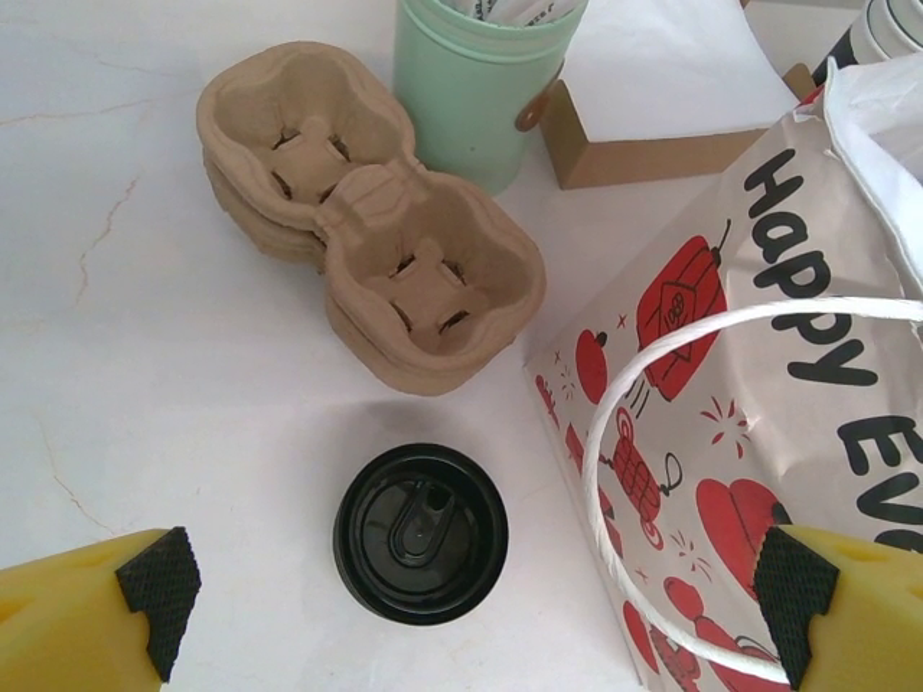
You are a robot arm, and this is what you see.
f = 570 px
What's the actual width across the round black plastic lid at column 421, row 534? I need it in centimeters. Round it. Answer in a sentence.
The physical width of the round black plastic lid at column 421, row 534 comes out to 9 cm.
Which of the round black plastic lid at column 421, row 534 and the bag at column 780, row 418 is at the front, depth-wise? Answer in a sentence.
Of the bag at column 780, row 418 and the round black plastic lid at column 421, row 534, the one nearer the lens is the bag.
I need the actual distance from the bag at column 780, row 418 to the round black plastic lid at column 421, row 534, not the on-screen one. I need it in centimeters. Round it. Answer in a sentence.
The distance separating the bag at column 780, row 418 and the round black plastic lid at column 421, row 534 is roughly 21 cm.
